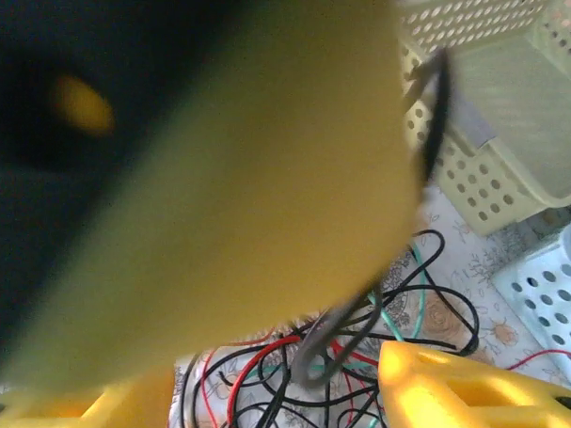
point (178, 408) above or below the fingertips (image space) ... Below.
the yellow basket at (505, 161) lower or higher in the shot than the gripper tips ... Higher.
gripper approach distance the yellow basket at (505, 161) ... 17.9 cm.
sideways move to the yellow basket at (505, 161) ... Right: 16.4 cm.
